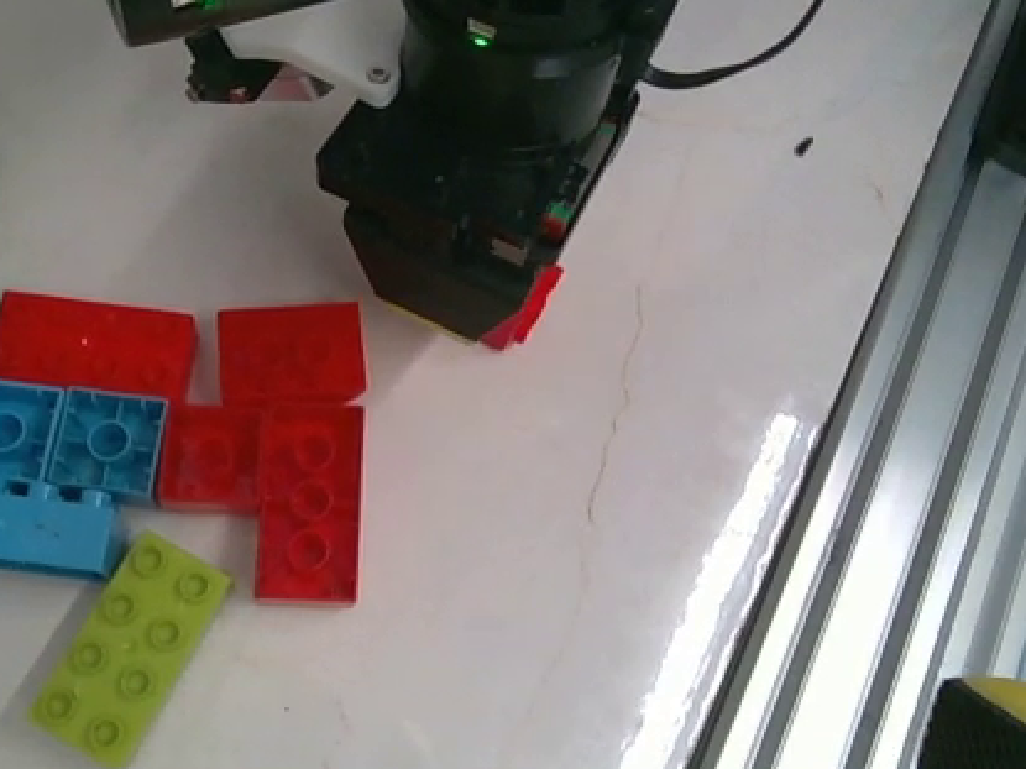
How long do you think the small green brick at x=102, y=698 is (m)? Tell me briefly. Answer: 0.063 metres end to end.
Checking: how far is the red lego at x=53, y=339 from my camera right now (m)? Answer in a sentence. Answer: It's 0.318 metres away.
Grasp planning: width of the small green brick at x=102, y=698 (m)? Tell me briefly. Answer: 0.032 metres
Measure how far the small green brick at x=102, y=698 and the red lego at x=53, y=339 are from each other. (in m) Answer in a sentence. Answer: I get 0.115 metres.
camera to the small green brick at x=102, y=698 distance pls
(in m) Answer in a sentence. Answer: Its depth is about 0.285 metres.
